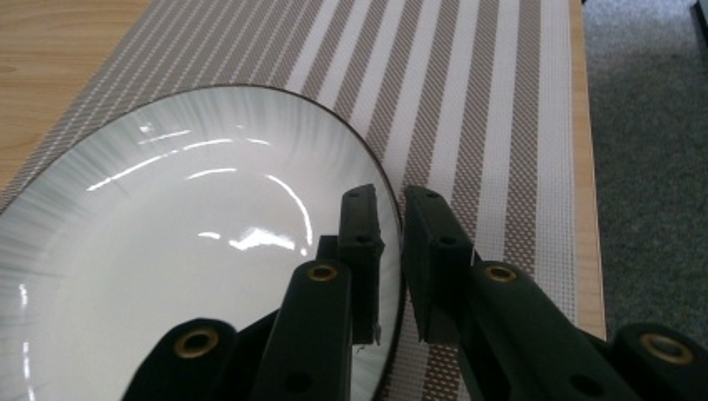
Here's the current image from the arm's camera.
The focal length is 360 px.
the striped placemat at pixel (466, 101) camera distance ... 18.1 cm
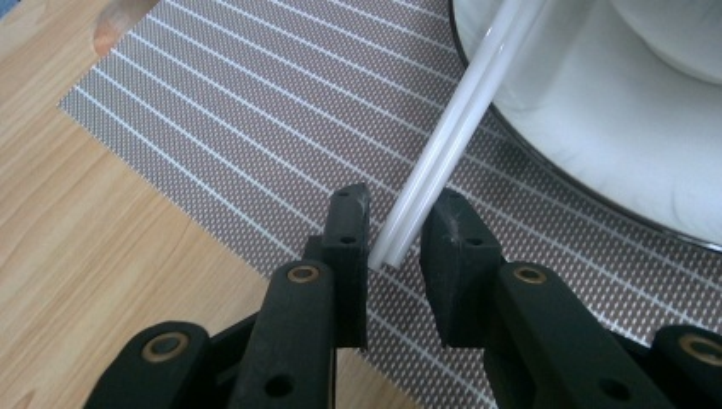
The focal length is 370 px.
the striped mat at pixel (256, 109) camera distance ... 15.5 cm
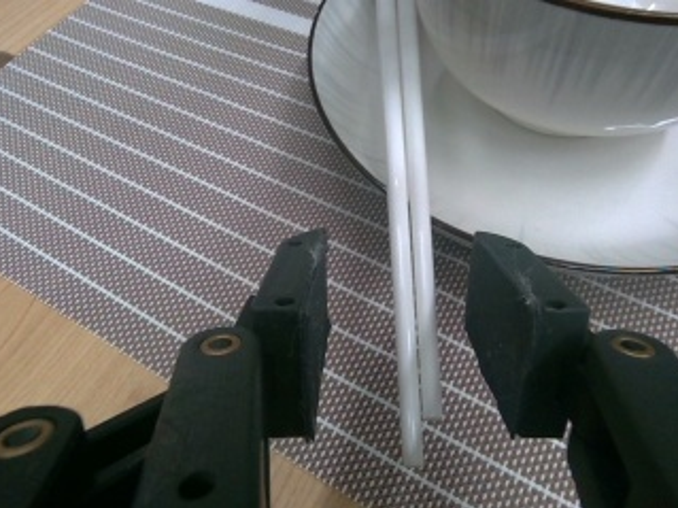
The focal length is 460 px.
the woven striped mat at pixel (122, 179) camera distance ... 17.8 cm
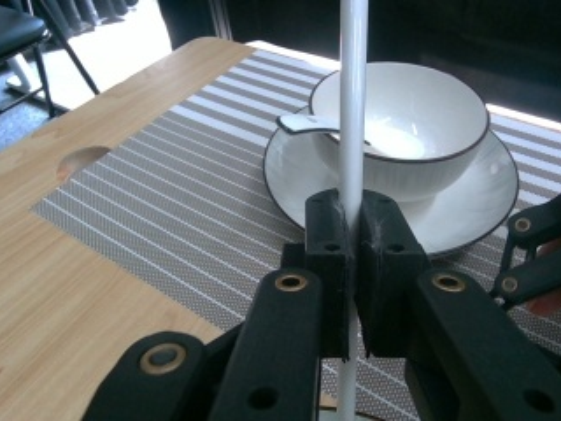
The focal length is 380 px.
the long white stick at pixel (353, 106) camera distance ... 8.8 cm
